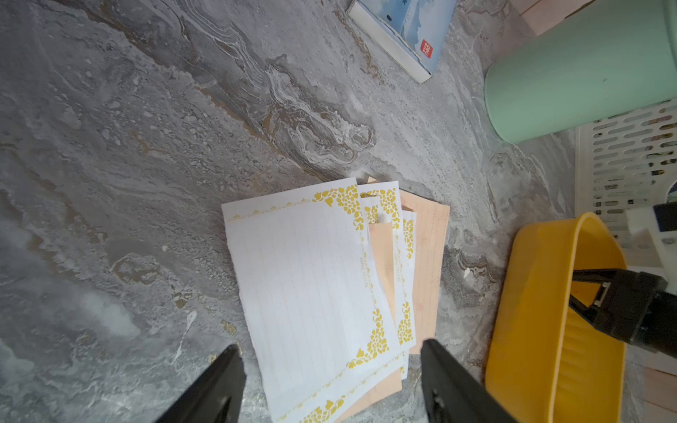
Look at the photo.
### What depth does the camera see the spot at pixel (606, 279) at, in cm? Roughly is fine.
25

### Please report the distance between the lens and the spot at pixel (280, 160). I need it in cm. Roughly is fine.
18

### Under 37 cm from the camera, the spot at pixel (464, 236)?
yes

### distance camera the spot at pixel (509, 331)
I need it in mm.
250

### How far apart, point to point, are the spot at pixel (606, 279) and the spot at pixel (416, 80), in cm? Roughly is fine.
28

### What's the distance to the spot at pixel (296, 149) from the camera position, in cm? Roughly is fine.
18

